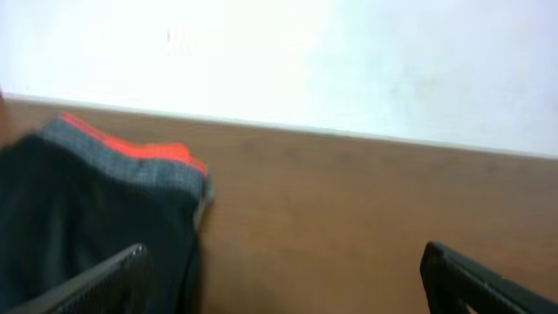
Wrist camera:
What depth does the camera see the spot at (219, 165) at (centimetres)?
48.8
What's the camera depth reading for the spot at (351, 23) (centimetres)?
53.5
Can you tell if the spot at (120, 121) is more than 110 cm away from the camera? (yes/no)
no
